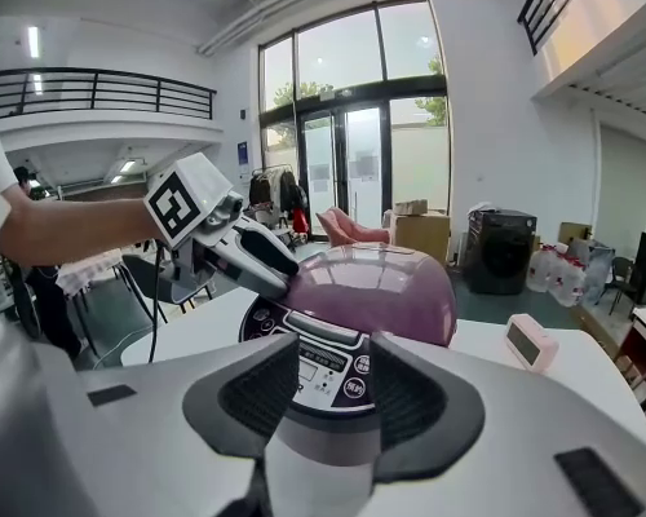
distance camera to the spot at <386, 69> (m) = 2.2
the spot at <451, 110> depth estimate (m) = 1.9
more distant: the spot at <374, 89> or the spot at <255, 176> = spot at <255, 176>
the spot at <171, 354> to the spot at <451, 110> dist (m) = 3.4
